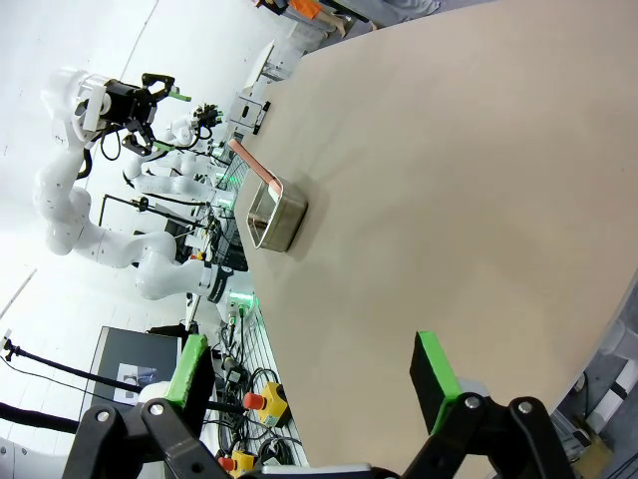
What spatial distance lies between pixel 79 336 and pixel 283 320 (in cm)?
285.0

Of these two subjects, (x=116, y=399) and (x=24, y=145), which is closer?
(x=116, y=399)

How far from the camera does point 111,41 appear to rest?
357.5 cm

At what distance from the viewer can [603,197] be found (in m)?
0.192

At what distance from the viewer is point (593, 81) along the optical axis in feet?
0.686

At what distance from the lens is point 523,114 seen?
0.897ft

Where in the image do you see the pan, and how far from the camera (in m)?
(277, 223), 0.620 m

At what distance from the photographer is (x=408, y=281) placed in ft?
1.159

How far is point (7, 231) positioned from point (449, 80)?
457.3 centimetres

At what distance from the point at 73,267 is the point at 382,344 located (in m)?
3.954

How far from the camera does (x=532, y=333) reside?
0.713 ft

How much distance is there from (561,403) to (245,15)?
5094mm

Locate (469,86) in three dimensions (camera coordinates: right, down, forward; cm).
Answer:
(16.4, -17.6, 34.9)

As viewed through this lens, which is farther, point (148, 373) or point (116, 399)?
point (148, 373)

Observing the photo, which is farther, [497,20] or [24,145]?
[24,145]

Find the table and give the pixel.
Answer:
(449, 180)

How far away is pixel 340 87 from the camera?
2.289ft

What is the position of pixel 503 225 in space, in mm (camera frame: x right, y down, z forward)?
(150, -17, 269)

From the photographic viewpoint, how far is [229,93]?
4405 millimetres
